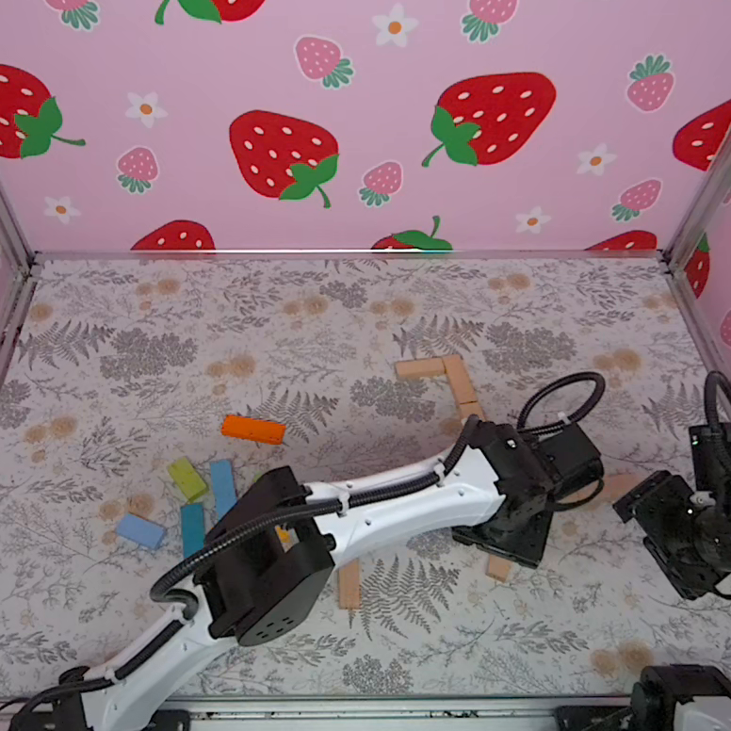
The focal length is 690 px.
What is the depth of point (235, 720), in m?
0.779
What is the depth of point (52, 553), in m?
0.891
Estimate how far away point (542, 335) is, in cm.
112.0
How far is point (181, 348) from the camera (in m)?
1.100
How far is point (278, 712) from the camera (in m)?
0.784
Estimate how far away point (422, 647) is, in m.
0.821
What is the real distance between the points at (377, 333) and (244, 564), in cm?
61.9
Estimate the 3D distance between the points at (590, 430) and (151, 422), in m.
0.646
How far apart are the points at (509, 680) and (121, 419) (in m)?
0.626
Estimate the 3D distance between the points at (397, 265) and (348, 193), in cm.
15.5
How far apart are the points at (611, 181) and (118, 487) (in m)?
0.922
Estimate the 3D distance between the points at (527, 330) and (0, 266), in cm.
90.9
